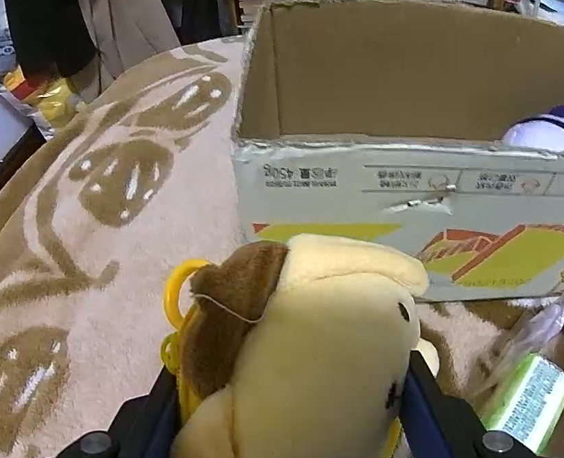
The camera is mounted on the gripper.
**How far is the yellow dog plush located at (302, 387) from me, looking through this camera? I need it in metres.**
Roughly 0.089 metres

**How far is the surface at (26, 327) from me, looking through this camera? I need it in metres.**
Roughly 0.242 metres

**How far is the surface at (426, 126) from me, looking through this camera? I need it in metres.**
Roughly 0.293 metres

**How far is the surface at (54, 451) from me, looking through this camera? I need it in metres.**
Roughly 0.180 metres

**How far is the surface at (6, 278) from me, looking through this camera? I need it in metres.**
Roughly 0.267 metres

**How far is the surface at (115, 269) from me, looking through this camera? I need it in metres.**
Roughly 0.257 metres

